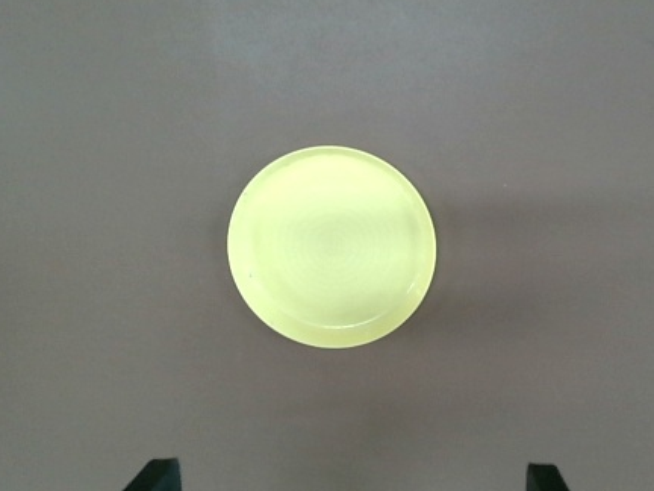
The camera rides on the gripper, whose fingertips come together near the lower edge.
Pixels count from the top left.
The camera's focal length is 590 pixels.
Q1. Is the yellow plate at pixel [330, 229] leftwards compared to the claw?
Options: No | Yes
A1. Yes

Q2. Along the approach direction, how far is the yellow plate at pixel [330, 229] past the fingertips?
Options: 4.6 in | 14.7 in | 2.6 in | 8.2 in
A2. 14.7 in

